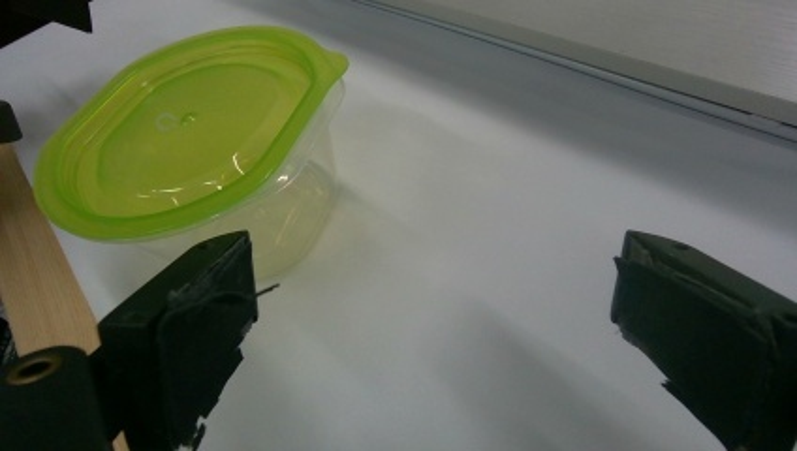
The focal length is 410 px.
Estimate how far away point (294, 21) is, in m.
0.293
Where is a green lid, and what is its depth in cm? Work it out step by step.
Location: (177, 139)
Edge pixels: (78, 234), (293, 32)
Span in the image = √((293 - 78)² + (234 - 32)²) = 295 px
Physical span ≈ 10.3 cm
Depth = focal length × physical span / span in the image = 410 × 10.3 / 295 = 14.3 cm
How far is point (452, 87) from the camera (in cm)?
22.0
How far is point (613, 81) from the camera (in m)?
0.193
